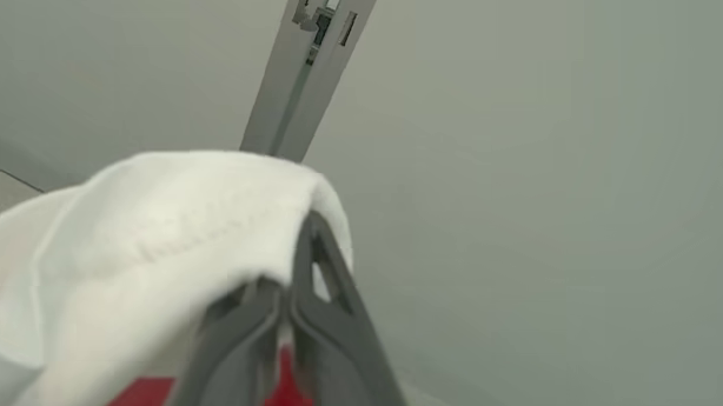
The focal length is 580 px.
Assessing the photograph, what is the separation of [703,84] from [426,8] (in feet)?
0.731

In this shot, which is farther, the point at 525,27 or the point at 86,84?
the point at 86,84

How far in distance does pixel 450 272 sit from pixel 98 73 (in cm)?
44.0

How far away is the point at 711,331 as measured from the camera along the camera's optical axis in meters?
0.617

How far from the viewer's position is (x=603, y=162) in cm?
54.9

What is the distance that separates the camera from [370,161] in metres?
0.597

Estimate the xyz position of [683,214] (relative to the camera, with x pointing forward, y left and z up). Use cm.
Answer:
(55.8, -27.8, -0.9)

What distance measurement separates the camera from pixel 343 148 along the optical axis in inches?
23.47

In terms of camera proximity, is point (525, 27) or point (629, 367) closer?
point (525, 27)

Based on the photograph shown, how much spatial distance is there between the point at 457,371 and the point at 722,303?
272mm

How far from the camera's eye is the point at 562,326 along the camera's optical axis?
0.651 metres

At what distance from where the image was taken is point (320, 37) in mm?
537

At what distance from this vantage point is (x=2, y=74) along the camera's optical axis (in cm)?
62.0

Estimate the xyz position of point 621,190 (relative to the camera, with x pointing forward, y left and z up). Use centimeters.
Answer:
(55.9, -22.7, 1.2)

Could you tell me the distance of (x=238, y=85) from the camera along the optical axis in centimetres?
58.1

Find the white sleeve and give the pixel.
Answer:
(101,299)

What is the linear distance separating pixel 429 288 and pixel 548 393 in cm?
18.4
